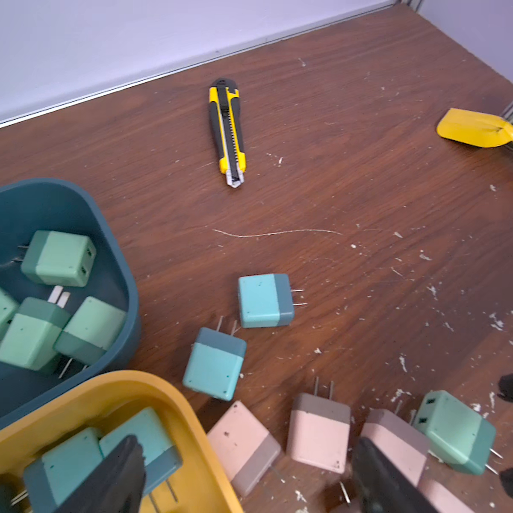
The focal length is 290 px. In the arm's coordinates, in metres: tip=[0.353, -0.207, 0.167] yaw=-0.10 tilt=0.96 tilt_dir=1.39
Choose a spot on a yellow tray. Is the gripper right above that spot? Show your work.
Yellow tray: at (115, 394)
Going straight down, the gripper lands at: (225, 442)
Error right in the image ≈ -0.075 m
Error up in the image ≈ 0.028 m
Image right, in the arm's axes = (cos(yaw), sin(yaw)) = (cos(-0.10), sin(-0.10)) = (0.995, -0.100)
Image up, in the arm's axes = (-sin(yaw), cos(yaw)) = (0.100, 0.995)
Move = error right * image right + error up * image up = -0.075 * (0.995, -0.100) + 0.028 * (0.100, 0.995) = (-0.072, 0.035) m
Goal = tip + move = (0.353, -0.207) + (-0.072, 0.035) = (0.281, -0.172) m
Length of the move = sqrt((-0.072)^2 + 0.035^2) = 0.080 m
Lined up (within 0.02 m)? 0.080 >= 0.02, so no
